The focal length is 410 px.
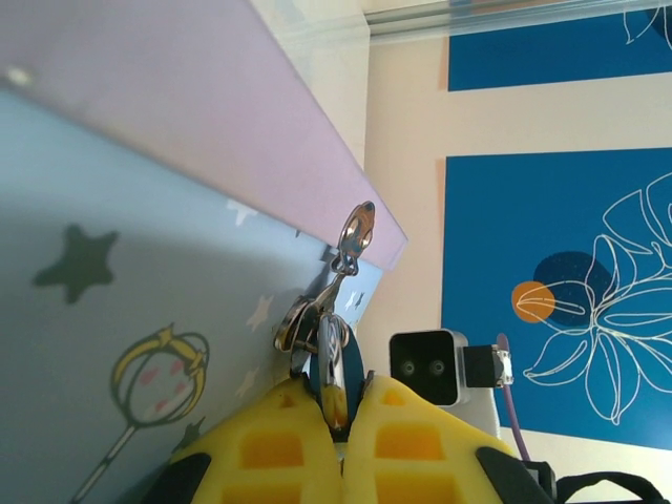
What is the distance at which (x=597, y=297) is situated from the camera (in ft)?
1.945

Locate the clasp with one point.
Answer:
(353,233)

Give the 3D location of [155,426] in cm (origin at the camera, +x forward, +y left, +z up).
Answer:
(6.0, 2.6, -2.6)

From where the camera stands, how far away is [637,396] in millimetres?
567

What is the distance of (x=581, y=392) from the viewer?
1.929ft

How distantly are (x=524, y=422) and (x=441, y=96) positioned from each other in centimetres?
53.1

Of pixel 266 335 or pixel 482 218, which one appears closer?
pixel 266 335

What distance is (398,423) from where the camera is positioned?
72mm

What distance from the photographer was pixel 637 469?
1.833 ft

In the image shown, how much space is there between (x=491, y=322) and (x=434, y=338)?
0.443 meters

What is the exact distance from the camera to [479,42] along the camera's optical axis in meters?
0.679

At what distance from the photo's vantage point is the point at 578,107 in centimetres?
62.5

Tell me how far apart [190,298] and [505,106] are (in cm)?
70.8

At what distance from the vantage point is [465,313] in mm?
646

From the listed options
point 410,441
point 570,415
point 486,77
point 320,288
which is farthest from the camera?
point 486,77

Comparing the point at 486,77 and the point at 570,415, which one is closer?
the point at 570,415

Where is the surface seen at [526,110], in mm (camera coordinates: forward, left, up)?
(647, -300, 222)

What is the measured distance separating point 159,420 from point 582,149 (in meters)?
0.707
